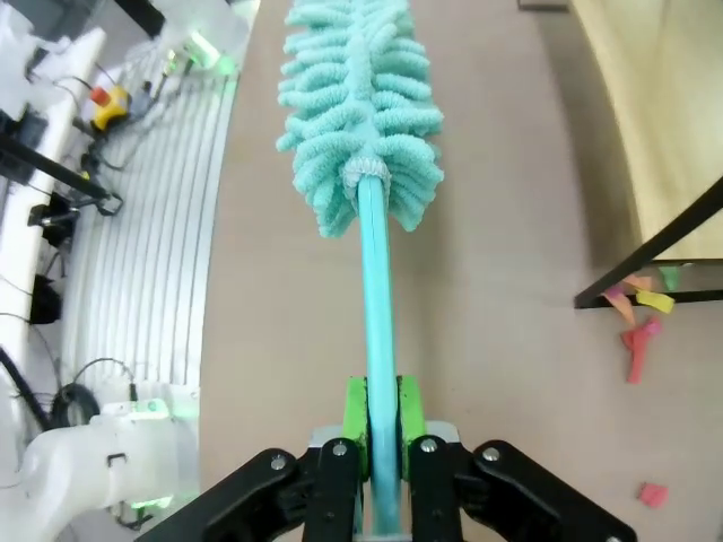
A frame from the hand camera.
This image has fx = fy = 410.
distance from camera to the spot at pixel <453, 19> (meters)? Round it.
Close to 0.45 meters.
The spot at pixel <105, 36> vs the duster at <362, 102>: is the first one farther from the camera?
yes
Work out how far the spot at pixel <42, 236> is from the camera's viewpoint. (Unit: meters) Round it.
Looks like 0.66 meters.
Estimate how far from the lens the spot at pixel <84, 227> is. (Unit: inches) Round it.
The depth is 29 inches.
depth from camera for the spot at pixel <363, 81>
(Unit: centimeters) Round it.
The depth is 15 centimeters.
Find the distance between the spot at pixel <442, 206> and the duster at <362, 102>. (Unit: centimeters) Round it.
My estimate is 28 centimeters.
